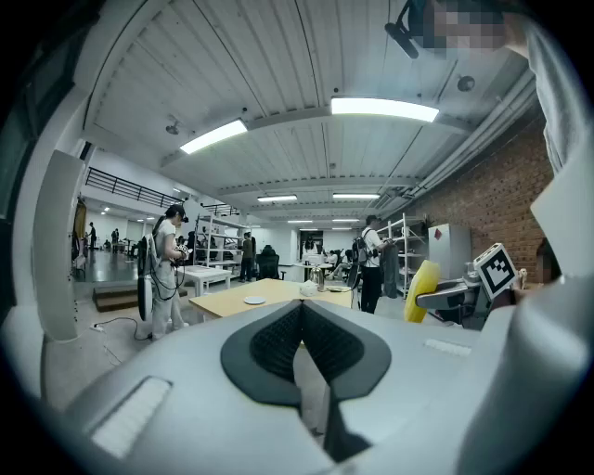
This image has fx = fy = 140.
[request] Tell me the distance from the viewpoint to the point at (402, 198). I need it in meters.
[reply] 3.481m
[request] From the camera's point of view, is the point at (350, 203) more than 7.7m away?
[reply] No
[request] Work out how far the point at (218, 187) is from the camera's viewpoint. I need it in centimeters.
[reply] 382.1cm
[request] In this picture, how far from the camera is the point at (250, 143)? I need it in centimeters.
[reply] 209.1cm
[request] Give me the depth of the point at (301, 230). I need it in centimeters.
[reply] 550.8cm
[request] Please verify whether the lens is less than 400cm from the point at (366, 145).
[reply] Yes
